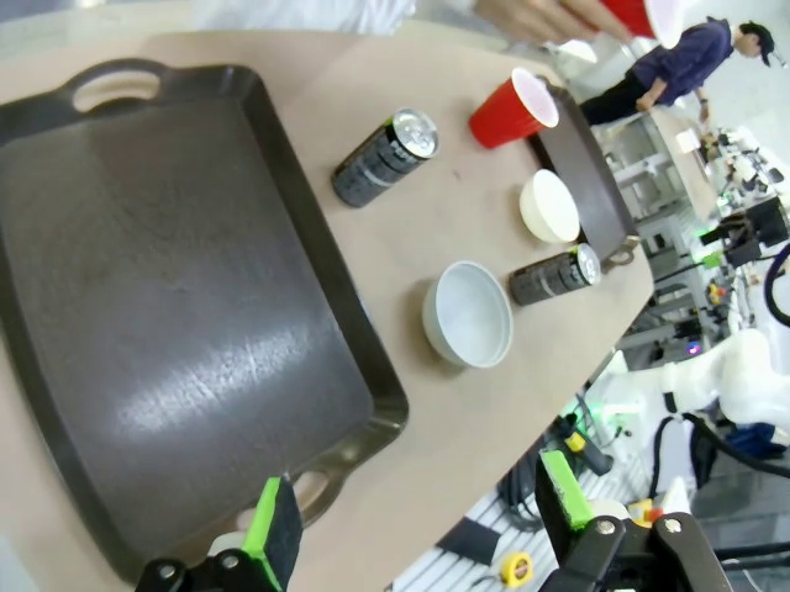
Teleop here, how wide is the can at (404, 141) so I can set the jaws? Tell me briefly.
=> About 4.7 cm.
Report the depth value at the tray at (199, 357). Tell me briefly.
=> 31.8 cm from the camera.
